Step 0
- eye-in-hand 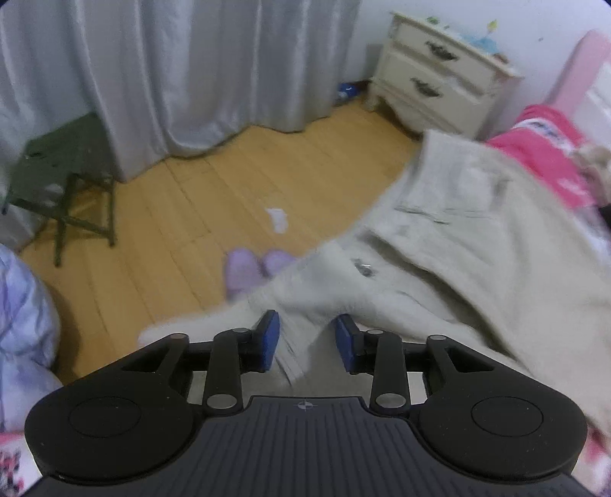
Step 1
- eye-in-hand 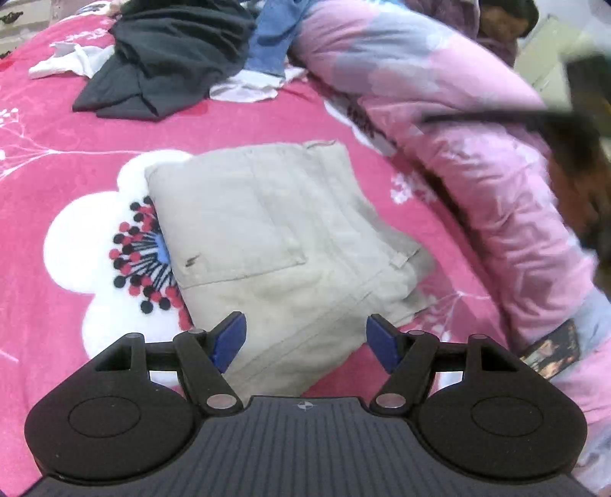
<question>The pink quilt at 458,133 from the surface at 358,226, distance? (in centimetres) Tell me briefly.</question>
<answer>I get 25.6 cm.</answer>
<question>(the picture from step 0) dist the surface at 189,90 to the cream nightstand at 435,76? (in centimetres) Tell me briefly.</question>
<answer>Close to 88.5 cm.</answer>
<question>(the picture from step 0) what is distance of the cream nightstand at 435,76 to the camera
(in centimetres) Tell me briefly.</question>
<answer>Maybe 87.3 cm.</answer>
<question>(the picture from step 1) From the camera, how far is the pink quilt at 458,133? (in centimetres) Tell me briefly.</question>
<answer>It's roughly 36.4 cm from the lens.</answer>
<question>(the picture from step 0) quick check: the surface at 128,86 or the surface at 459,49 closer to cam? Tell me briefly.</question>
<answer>Should be the surface at 128,86.</answer>
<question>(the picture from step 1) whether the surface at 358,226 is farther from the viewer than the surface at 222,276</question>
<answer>Yes.</answer>
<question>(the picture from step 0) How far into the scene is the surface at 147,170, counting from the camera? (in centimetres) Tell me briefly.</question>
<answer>85.2 cm.</answer>
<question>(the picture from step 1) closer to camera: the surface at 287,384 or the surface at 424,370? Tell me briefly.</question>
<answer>It looks like the surface at 424,370 is nearer.</answer>
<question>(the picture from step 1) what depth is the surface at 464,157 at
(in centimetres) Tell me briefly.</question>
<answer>Approximately 36.0 cm.</answer>
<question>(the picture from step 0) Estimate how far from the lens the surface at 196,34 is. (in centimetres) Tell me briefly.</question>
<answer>About 60.8 cm.</answer>
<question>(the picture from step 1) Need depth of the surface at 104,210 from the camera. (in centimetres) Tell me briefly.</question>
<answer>The surface at 104,210 sits about 21.2 cm away.</answer>
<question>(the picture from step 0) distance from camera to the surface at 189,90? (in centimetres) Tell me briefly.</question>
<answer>It's roughly 74.3 cm from the lens.</answer>
